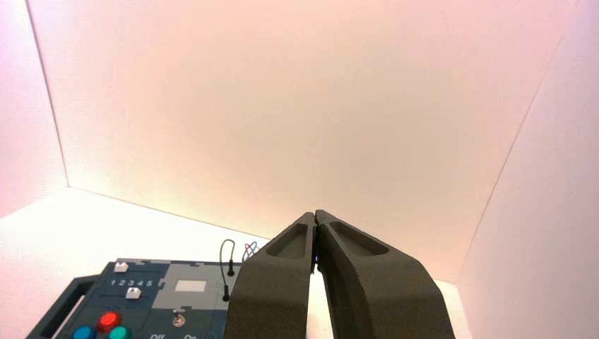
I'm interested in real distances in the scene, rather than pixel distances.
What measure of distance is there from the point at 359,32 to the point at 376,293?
0.563 metres

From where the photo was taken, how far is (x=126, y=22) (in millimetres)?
661

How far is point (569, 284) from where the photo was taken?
382mm

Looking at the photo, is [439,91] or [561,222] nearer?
[561,222]

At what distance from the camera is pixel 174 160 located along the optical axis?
0.763 meters

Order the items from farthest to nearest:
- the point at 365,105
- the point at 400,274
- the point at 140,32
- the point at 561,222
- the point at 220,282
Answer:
the point at 140,32, the point at 365,105, the point at 220,282, the point at 561,222, the point at 400,274

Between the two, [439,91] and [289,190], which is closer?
[439,91]

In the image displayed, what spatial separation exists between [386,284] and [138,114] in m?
0.803

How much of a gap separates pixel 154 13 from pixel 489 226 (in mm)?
822

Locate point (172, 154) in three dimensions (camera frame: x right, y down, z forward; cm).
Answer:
(-31.7, -3.4, 75.7)

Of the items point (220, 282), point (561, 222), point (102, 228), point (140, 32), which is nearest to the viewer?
point (561, 222)

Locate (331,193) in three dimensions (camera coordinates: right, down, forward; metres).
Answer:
(0.076, 0.059, 0.685)

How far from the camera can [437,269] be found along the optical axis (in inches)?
27.13

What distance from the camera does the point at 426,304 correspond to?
0.070 m

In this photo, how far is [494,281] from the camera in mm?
538

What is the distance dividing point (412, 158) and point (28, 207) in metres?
0.977

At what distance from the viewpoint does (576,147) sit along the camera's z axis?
1.349 ft

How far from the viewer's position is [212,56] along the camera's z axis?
638 mm

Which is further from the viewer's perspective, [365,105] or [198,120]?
[198,120]

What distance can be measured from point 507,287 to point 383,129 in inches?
13.67

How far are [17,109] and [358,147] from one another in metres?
0.829

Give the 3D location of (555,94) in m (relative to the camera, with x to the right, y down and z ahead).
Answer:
(0.407, -0.117, 0.472)

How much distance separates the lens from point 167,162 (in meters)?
0.771
